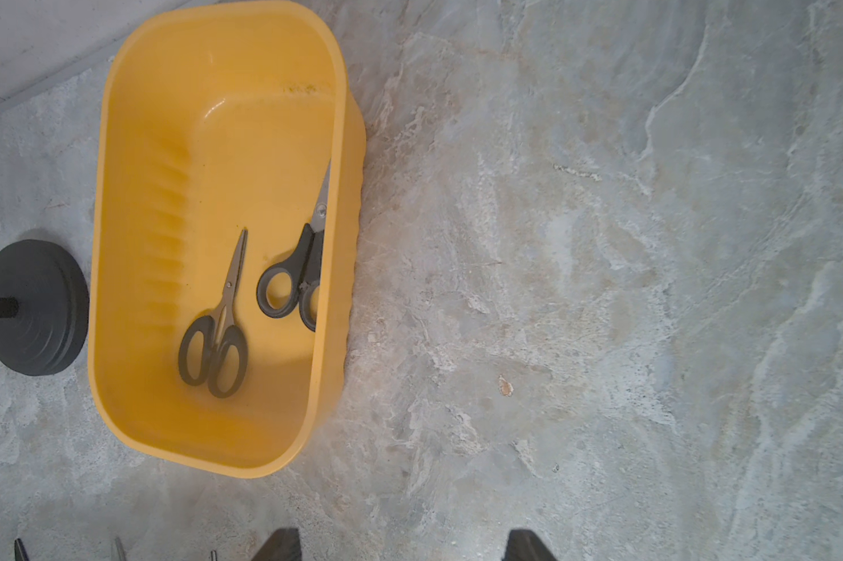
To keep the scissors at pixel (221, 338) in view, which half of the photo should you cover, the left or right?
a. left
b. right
b
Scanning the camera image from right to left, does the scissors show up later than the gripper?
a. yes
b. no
a
